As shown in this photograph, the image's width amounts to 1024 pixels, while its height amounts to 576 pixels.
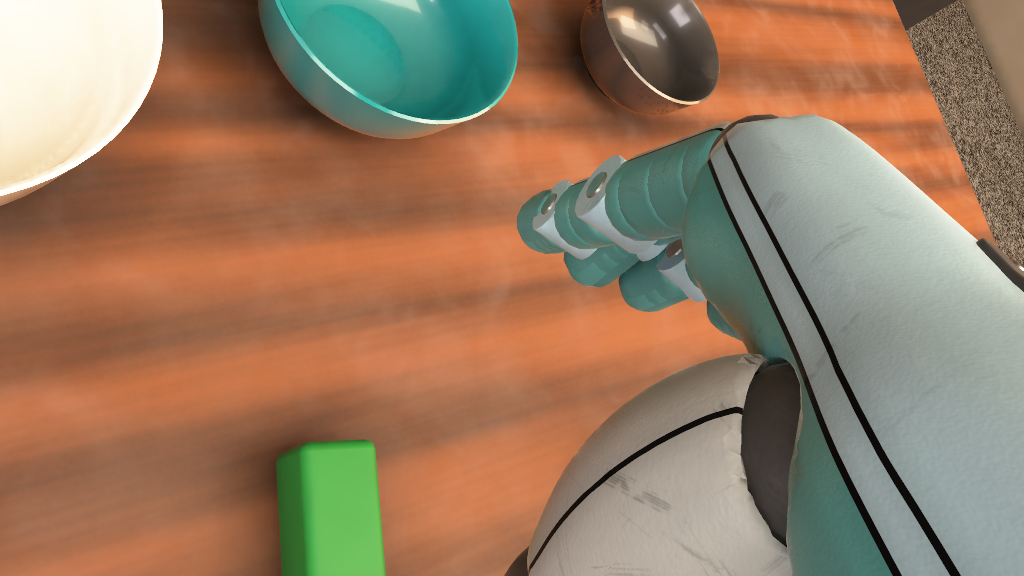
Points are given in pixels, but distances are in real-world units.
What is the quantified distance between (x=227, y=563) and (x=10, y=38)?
20.5 centimetres

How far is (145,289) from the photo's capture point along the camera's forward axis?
318 mm

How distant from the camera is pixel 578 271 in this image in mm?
226

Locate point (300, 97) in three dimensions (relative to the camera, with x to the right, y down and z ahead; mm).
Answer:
(-95, -86, 383)

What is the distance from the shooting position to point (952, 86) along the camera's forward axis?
288.9 centimetres

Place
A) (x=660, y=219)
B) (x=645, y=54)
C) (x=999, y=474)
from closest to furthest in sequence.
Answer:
(x=999, y=474) < (x=660, y=219) < (x=645, y=54)

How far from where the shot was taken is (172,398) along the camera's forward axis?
31.2 cm

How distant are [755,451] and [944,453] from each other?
0.076 feet

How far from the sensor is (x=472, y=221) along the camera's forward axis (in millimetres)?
418

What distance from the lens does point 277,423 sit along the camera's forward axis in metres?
0.331

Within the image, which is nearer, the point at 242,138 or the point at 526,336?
the point at 242,138

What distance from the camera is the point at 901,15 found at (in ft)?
7.105

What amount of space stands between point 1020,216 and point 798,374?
10.711 ft

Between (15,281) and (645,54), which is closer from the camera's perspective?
(15,281)

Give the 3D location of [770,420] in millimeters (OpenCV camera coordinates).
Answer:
(29, 15, 95)

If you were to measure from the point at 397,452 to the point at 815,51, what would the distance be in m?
0.495

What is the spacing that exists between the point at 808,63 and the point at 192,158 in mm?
491

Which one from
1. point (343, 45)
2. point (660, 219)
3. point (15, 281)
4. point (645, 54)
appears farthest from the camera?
point (645, 54)

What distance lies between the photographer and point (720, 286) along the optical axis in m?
0.120

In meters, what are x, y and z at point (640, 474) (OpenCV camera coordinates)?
(0.015, 0.022, 0.101)

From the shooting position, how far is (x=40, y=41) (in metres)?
0.310

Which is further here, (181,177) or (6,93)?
(181,177)

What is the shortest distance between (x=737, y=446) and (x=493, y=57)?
13.08 inches
